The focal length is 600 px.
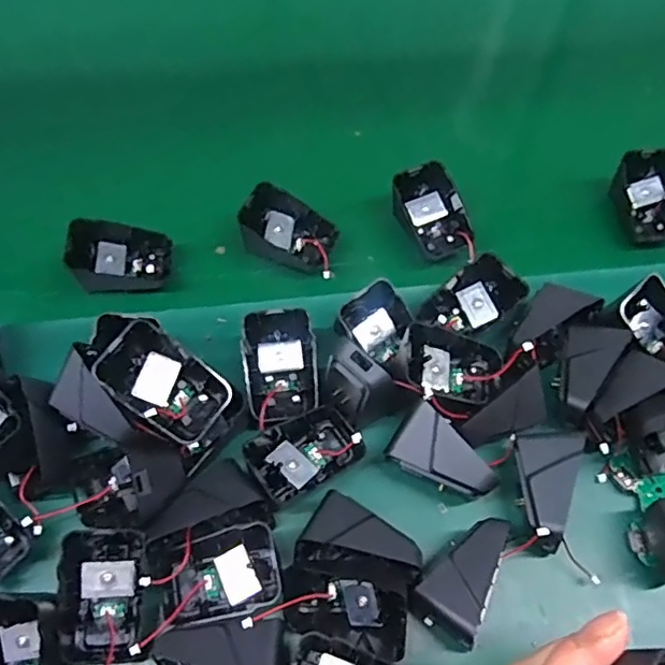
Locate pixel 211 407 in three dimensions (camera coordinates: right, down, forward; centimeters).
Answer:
(-7.2, 4.5, 35.3)

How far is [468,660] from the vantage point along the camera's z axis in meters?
0.321

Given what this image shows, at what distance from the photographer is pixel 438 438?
0.344m

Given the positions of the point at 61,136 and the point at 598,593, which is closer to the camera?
the point at 598,593

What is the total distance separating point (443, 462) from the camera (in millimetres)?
342

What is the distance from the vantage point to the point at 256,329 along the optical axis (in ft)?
1.262

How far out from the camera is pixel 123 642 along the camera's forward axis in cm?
31.0

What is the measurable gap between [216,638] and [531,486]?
193 mm

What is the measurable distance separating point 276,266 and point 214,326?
7.3cm

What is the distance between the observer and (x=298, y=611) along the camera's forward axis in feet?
1.068

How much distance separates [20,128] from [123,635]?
0.491 m

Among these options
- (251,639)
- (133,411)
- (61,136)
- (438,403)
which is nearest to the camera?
(251,639)

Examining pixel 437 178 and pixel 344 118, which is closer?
pixel 437 178

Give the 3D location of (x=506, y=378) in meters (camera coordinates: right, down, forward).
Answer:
(0.113, 0.031, 0.391)

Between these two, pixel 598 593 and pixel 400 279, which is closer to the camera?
pixel 598 593

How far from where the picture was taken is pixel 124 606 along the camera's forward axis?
12.62 inches

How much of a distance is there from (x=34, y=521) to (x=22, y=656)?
0.071 m

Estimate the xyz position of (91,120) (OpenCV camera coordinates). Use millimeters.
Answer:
(-243, -211, 634)

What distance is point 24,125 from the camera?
597mm

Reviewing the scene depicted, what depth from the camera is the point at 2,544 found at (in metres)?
0.339

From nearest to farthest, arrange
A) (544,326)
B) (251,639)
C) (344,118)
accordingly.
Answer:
(251,639) < (544,326) < (344,118)

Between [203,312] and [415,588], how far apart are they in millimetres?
233

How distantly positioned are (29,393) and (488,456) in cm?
28.2
